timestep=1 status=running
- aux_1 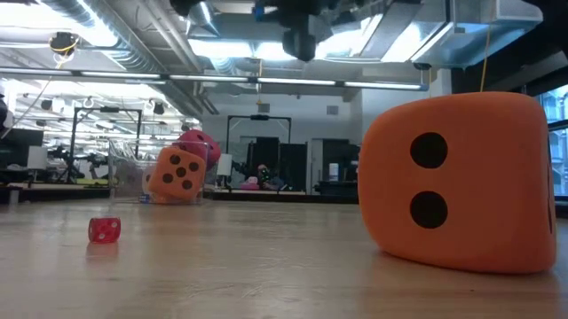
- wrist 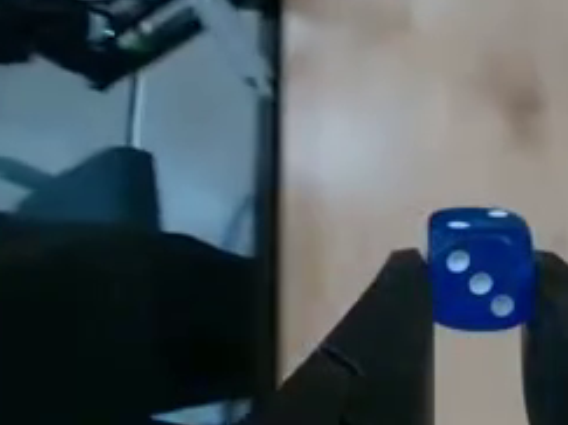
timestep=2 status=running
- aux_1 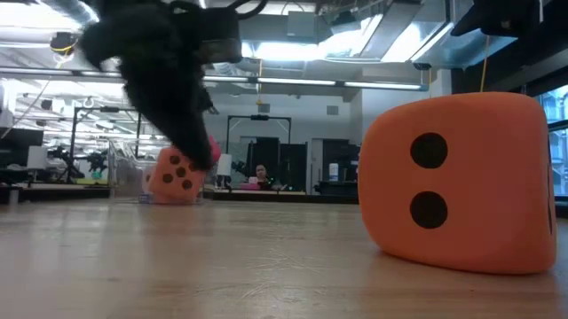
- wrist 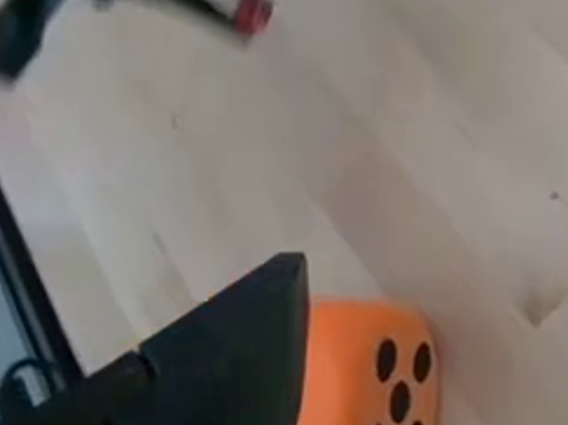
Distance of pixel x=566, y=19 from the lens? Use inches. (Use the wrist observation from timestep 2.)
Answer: ~13.3 in.
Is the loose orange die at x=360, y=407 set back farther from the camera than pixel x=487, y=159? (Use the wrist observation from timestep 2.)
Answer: No.
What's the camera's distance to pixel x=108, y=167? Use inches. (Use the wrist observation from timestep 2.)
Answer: ~20.1 in.
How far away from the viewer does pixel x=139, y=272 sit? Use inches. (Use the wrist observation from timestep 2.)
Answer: ~18.7 in.
